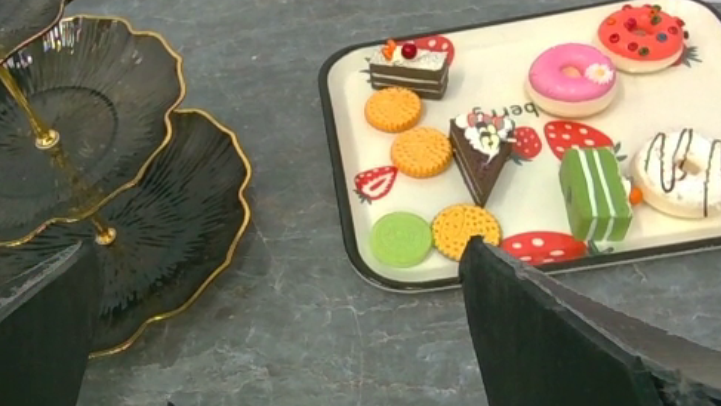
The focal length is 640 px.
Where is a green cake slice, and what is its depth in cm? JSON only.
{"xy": [592, 182], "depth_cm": 44.3}
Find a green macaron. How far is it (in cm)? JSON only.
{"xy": [401, 237], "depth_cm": 46.3}
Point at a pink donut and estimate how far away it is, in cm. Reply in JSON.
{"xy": [570, 85], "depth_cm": 50.7}
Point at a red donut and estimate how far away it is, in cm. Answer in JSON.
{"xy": [641, 33], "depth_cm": 54.0}
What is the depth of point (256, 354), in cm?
43.5
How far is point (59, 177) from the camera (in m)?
0.399
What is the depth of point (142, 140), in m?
0.392
